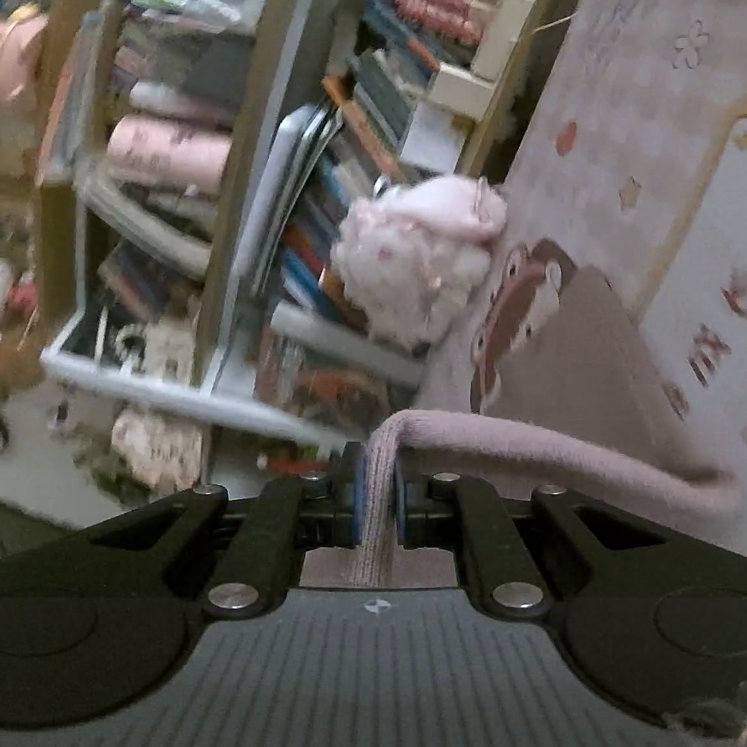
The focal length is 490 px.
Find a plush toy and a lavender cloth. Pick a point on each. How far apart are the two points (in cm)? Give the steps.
Plush toy: pixel (410, 253), depth ≈ 53.4 cm
Lavender cloth: pixel (705, 491), depth ≈ 18.2 cm
Gap across the image ≈ 20.3 cm
Depth gap = 53.4 − 18.2 = 35.2 cm
Total distance = √(gap across the image² + depth gap²) = √(20.3² + 35.2²) = 40.6 cm
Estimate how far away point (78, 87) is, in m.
0.478
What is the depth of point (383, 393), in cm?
69.2
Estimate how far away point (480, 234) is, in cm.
51.2
